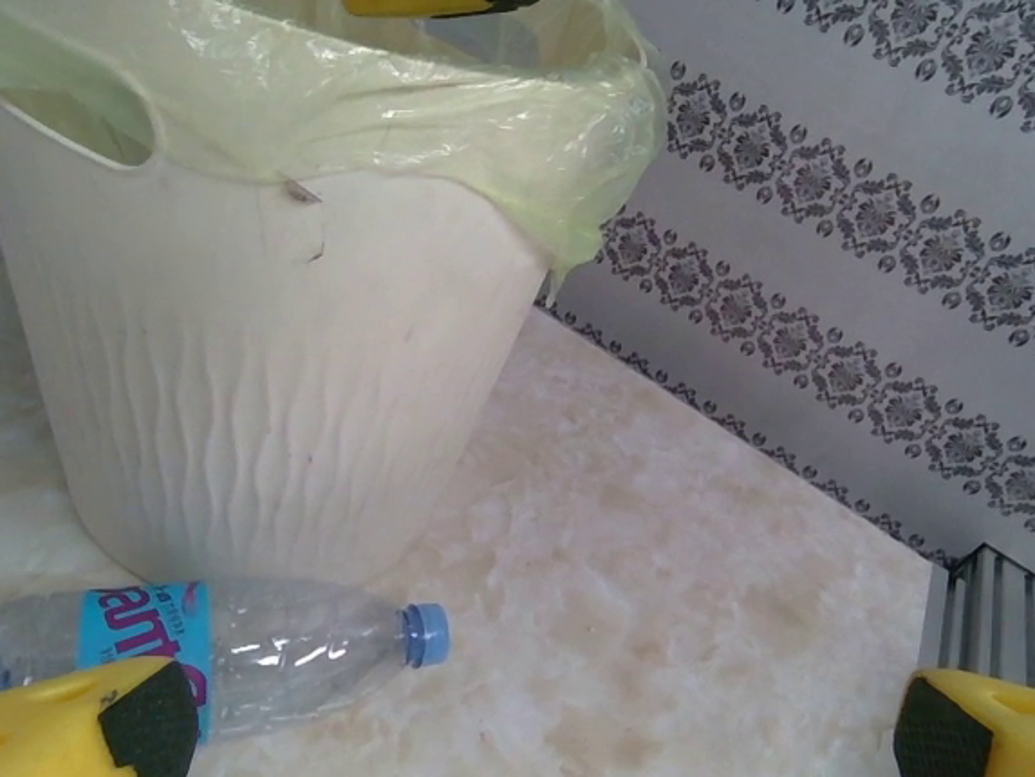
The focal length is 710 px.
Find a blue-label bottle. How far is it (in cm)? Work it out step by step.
Pixel: (242, 655)
Opposite edges: (204, 583), (217, 732)
Size in the image = √((217 - 204)² + (732 - 583)²) = 150 px
True size ≈ 6.8 cm
Depth = focal length · true size / size in the image = 710 · 6.8 / 150 = 32.2 cm
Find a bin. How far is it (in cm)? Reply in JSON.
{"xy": [280, 416], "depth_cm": 27.9}
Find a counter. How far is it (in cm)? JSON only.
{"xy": [696, 597], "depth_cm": 49.6}
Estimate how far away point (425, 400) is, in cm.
30.6
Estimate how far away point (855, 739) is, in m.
0.449
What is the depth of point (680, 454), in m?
0.609
